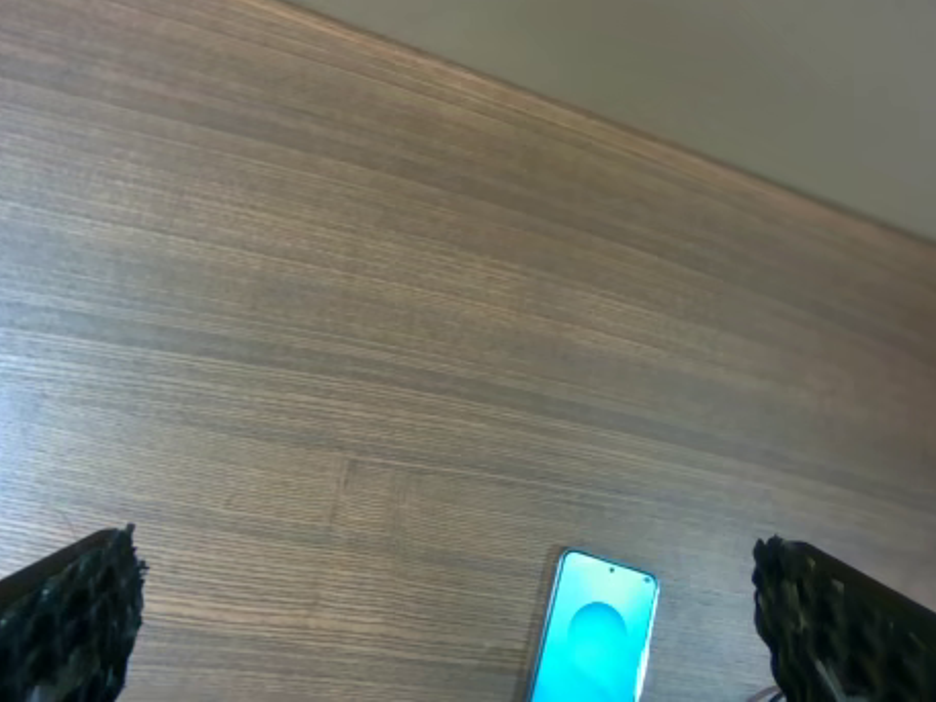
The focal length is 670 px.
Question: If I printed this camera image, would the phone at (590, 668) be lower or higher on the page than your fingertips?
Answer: lower

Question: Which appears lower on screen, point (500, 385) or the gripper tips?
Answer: the gripper tips

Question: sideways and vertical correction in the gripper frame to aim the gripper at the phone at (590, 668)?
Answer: right 78 millimetres, down 285 millimetres

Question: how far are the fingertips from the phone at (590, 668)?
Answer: ~357 millimetres

